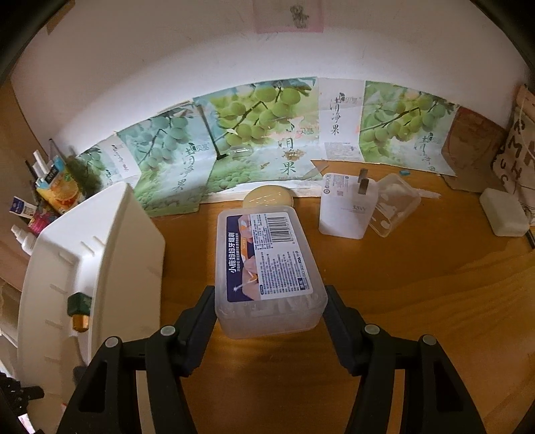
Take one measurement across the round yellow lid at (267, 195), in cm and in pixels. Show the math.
Real size ~ 5.4 cm
Opposite edges: (245, 196), (292, 195)
Apparent size = sqrt((292 - 245)**2 + (196 - 195)**2) = 47 px
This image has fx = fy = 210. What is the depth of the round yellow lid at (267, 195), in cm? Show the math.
Depth = focal length * real size / apparent size = 210 * 5.4 / 47 = 24.1 cm
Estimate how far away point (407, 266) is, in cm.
17.6
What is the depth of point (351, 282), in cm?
17.9
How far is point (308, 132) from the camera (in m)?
0.276
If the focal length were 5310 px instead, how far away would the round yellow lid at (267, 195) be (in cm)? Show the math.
Depth = focal length * real size / apparent size = 5310 * 5.4 / 47 = 610.1 cm
